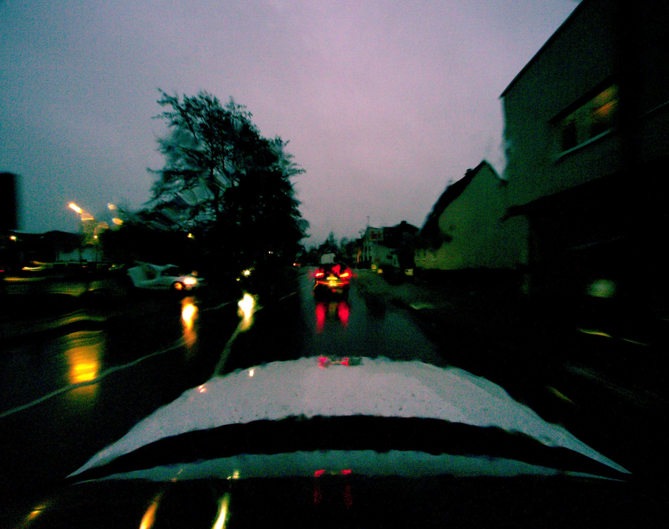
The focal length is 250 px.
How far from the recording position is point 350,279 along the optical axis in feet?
41.5

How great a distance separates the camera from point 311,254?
1260 centimetres

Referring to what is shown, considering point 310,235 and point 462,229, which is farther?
point 310,235

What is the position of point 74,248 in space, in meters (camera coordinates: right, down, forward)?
(-63.07, -3.32, 59.60)

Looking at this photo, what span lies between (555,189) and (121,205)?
2976cm

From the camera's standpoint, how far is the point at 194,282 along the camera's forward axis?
44.3 feet

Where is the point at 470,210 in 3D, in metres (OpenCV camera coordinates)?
(9.95, -3.93, 19.04)

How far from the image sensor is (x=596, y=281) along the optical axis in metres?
4.32

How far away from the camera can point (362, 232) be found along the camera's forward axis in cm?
3740

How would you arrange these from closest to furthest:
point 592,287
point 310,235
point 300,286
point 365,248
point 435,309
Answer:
point 592,287 → point 435,309 → point 300,286 → point 310,235 → point 365,248

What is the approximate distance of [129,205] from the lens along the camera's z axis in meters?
22.5

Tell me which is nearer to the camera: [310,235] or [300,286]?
[300,286]

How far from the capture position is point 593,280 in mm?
4309

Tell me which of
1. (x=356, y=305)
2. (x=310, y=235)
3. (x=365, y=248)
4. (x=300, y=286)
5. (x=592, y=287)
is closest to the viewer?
(x=592, y=287)

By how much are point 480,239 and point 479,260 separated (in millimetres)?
1620

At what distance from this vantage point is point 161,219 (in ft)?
64.6

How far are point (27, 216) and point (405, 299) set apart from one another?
11749mm

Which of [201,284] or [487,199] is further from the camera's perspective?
[487,199]

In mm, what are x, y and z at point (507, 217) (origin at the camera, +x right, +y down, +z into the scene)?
(6908, -1865, 10298)

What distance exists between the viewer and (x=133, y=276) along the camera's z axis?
13.2m

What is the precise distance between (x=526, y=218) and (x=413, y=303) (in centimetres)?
545

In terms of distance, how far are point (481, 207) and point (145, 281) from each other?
74.1 ft

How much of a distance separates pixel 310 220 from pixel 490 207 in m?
17.3
